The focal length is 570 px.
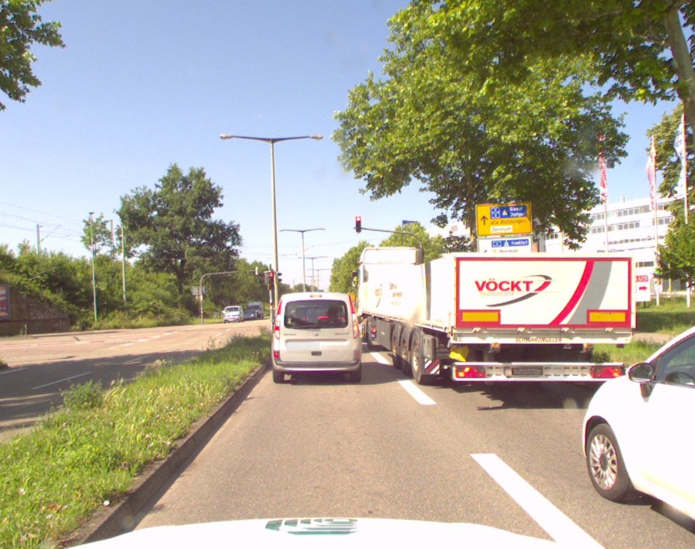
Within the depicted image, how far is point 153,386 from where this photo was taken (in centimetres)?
846

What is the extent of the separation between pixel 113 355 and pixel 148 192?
190 ft

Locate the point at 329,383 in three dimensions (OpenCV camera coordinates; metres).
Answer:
(-0.41, 2.09, 10.95)

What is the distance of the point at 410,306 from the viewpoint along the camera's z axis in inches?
443

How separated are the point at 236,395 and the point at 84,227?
56.5 m

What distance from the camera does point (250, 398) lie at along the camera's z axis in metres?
9.19

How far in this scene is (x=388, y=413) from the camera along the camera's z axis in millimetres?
7954

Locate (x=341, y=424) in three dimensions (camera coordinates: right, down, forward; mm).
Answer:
(-110, 1880, 7120)

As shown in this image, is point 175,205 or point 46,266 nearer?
point 46,266

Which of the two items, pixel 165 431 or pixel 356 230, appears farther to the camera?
pixel 356 230

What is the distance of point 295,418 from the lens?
7.49 m

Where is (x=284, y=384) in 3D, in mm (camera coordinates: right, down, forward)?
(-1286, 2116, 10861)

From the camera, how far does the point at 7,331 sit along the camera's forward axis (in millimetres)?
43061

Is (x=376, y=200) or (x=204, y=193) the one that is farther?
(x=204, y=193)

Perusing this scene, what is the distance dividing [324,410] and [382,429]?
1.32 metres

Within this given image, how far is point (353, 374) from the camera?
10980 mm

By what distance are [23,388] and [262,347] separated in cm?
670

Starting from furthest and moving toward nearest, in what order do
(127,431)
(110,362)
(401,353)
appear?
(110,362)
(401,353)
(127,431)

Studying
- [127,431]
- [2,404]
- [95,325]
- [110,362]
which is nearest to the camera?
[127,431]

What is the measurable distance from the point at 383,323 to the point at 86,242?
5366 centimetres

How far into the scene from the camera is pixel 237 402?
872 cm

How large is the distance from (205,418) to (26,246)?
52.4 m

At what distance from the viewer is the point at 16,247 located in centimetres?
5016
